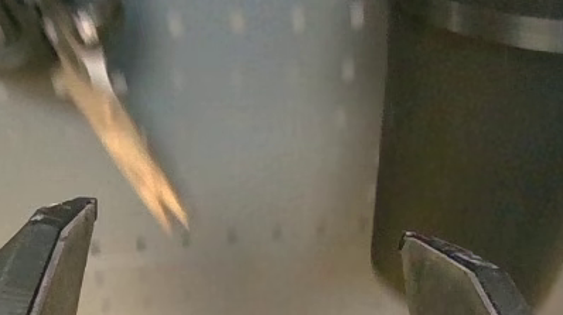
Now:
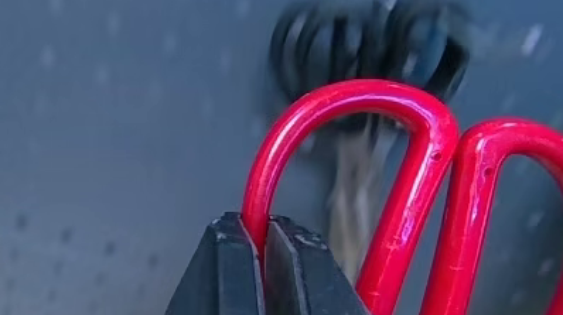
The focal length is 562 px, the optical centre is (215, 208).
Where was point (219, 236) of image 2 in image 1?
on the gripper
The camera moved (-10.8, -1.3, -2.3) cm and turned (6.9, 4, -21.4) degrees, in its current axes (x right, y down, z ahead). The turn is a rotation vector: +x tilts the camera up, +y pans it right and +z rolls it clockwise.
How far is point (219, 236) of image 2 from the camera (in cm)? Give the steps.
Same point in image 1: it moves with the camera, so can't triangulate
Estimated depth ≈ 10.7 cm
